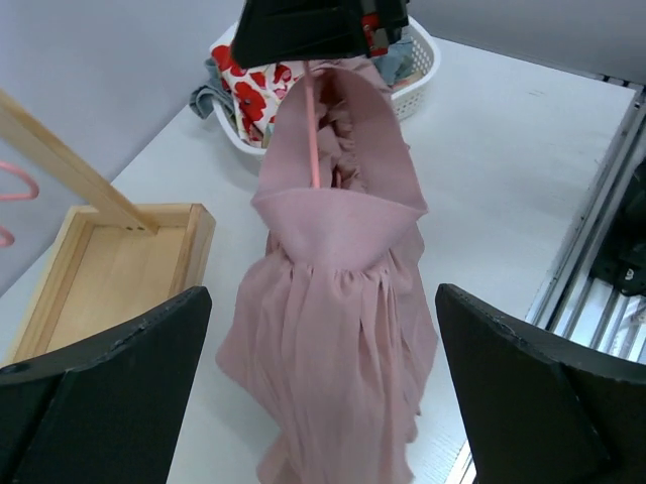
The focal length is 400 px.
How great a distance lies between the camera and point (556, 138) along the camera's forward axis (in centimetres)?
59.3

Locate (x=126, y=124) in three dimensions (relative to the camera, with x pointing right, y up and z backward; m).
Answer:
(-0.337, 0.204, -0.694)

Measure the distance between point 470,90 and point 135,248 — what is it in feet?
1.975

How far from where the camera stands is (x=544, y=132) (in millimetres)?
601

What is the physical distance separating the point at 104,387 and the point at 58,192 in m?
0.697

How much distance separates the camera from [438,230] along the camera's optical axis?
1.832 ft

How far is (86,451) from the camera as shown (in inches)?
3.01

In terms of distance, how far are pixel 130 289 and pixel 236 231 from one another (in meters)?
0.179

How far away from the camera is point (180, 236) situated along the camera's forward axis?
624 mm

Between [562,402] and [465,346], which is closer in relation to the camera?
[562,402]

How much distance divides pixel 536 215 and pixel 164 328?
0.554 m

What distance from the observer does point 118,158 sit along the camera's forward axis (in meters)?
0.709

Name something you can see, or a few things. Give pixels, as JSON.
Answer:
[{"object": "skirt", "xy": [333, 301]}]

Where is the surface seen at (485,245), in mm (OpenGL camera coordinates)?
(221, -5, -538)

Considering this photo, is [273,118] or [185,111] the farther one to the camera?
[185,111]

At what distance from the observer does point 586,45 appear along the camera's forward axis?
2.150ft

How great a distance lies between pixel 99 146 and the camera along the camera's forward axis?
67.0 cm

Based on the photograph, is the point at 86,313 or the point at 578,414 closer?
the point at 578,414
